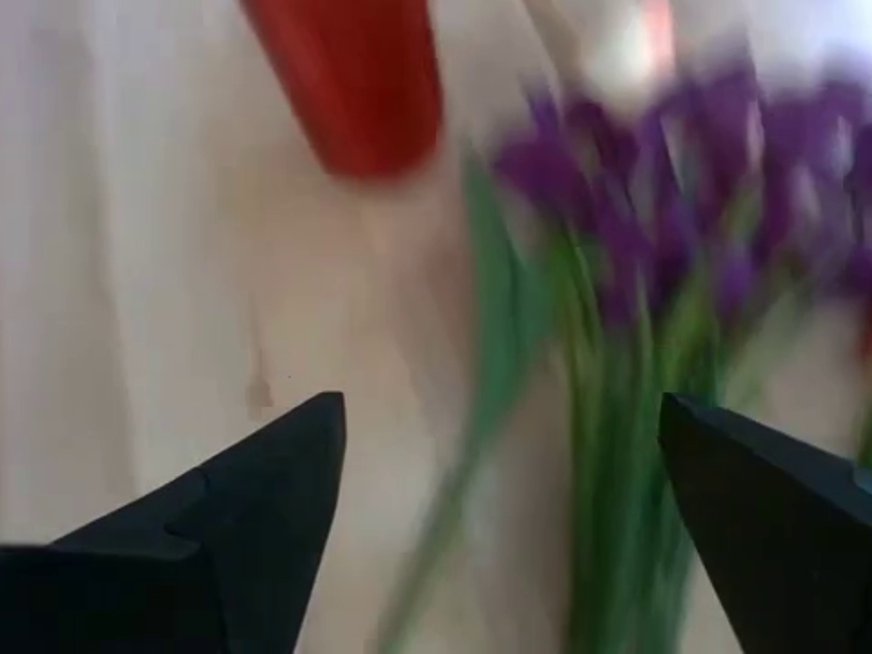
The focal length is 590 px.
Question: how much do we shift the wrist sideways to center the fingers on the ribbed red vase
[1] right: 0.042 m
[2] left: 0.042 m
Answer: 2

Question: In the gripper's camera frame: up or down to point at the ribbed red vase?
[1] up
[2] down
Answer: 1

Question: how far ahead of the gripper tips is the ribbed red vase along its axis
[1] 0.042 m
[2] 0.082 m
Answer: 2

